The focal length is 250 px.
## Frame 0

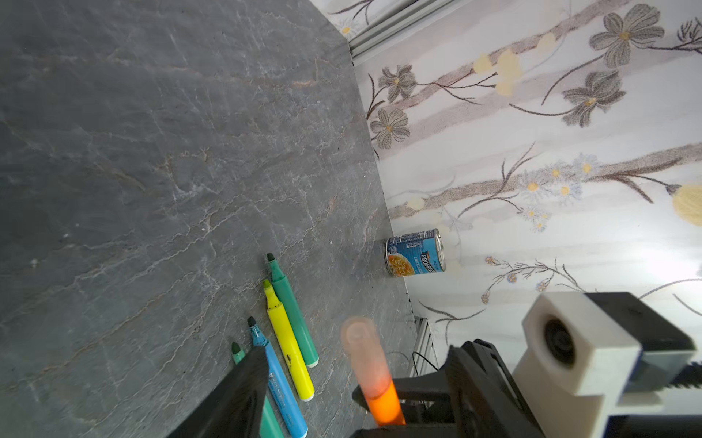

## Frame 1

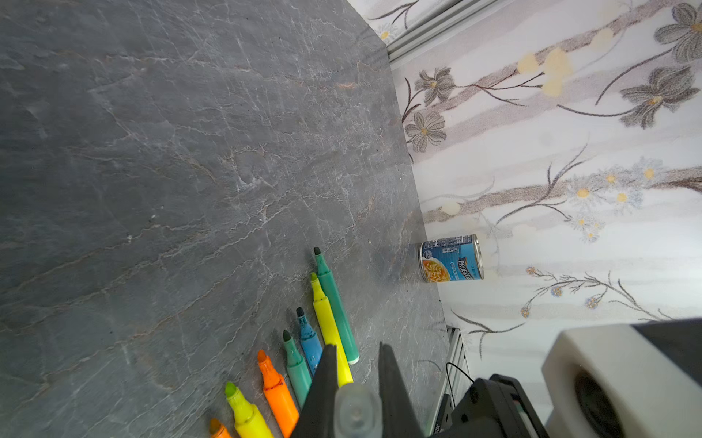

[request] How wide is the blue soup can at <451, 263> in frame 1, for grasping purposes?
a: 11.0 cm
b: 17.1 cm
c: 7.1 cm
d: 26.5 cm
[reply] a
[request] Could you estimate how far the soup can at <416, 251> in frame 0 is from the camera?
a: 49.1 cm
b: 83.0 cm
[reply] a
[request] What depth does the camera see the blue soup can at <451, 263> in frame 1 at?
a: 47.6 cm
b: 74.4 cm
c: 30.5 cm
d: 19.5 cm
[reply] a
